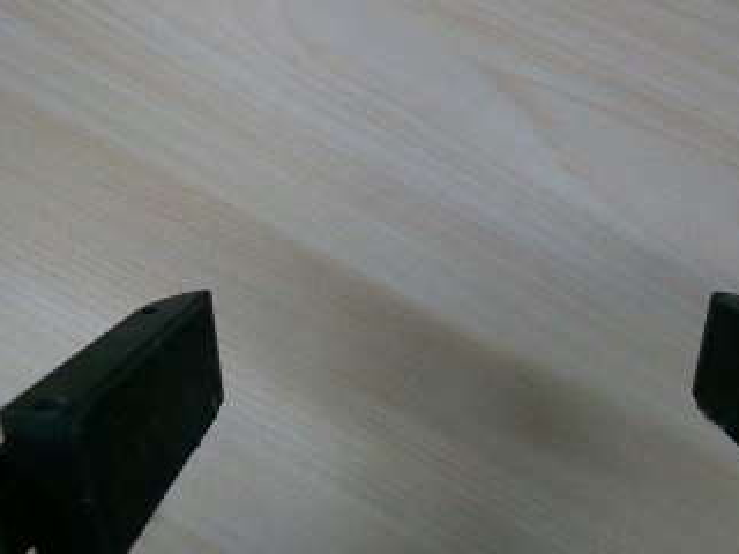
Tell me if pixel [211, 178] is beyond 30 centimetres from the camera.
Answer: No
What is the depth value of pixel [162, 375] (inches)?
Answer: 3.0 inches.
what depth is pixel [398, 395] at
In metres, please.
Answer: About 0.134 metres.
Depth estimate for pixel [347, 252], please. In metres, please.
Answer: Pixel [347, 252] sits about 0.141 metres away.
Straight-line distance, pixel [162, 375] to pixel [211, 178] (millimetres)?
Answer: Looks like 85 millimetres.
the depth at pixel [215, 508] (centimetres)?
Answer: Maybe 13.5 centimetres.
